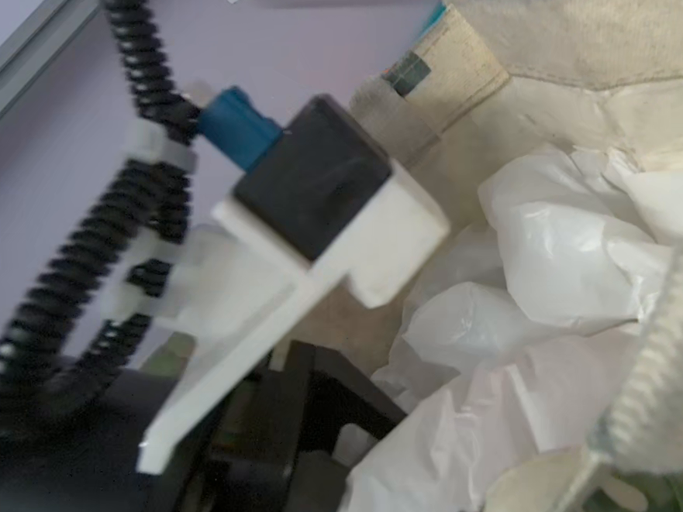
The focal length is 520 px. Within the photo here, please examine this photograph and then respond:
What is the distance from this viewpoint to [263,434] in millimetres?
145

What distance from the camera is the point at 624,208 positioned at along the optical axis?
0.157 meters

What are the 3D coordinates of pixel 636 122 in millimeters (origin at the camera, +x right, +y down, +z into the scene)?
(96, -41, 152)

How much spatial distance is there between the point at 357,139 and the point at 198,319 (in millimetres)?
57

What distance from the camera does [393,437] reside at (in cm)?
13.9

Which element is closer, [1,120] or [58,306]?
[58,306]

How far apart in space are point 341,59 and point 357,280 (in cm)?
58.1

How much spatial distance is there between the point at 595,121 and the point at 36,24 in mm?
516

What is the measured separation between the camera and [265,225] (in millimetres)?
125

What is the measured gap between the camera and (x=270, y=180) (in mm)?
123

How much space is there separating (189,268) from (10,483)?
0.057m

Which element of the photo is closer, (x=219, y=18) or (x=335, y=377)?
(x=335, y=377)

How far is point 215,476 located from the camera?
0.449 feet

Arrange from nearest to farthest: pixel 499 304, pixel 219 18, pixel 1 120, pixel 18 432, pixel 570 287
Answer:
1. pixel 18 432
2. pixel 570 287
3. pixel 499 304
4. pixel 1 120
5. pixel 219 18

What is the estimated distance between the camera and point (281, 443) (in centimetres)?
14.2

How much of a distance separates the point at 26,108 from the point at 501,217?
19.80 inches

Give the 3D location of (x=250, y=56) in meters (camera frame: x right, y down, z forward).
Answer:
(-0.092, -0.206, 0.618)

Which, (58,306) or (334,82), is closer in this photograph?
(58,306)

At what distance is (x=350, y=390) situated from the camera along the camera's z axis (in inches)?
6.65

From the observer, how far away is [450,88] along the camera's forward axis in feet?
0.717

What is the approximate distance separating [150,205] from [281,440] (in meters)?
0.062

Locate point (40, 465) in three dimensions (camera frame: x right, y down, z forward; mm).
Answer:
(-65, 44, 141)

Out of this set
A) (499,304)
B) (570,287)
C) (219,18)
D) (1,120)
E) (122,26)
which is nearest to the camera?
(122,26)
